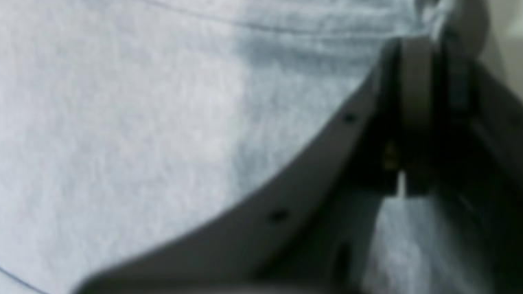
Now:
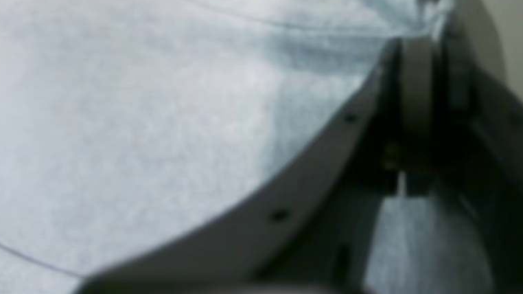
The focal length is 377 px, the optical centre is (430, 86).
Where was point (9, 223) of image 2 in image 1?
out of view
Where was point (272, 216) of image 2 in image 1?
on the gripper
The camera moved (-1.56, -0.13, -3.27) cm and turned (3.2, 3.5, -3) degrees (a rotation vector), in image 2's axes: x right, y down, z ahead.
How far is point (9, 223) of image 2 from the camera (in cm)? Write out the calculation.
Match in image 1: out of view, so can't triangulate
Estimated depth: about 17.2 cm
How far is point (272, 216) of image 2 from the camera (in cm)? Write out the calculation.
Match in image 1: it moves with the camera, so can't triangulate
Estimated depth: about 5.8 cm
